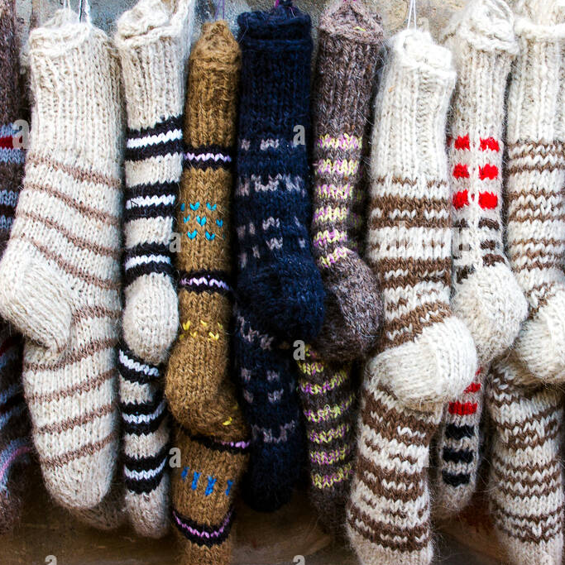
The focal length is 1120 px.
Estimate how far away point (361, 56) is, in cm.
84.4
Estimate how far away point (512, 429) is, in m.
0.880
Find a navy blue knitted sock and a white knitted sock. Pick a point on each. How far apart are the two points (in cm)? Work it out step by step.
Navy blue knitted sock: at (280, 171), depth ≈ 82.4 cm
White knitted sock: at (69, 260), depth ≈ 82.8 cm
Difference in the image plane ≈ 16.8 cm
Depth difference = 82.8 − 82.4 = 0.4 cm
Straight-line distance = √(difference in the image plane² + depth difference²) = √(16.8² + 0.4²) = 16.8 cm
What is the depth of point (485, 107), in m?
0.867
